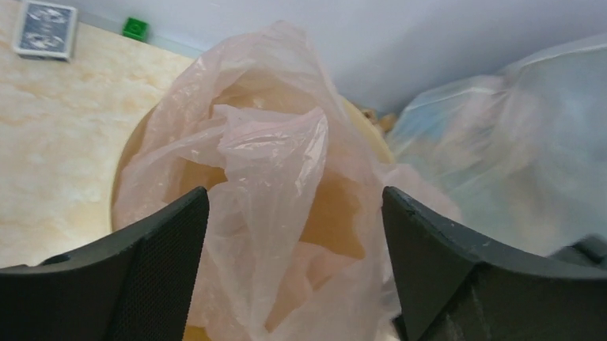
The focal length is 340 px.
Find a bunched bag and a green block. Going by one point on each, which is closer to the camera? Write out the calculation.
Bunched bag: at (271, 159), depth: about 15.8 cm
Green block: at (135, 28), depth: about 54.5 cm
Depths: 15.8 < 54.5
Closer to the camera: bunched bag
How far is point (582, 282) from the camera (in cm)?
4.5
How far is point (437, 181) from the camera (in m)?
0.471
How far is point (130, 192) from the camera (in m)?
0.220
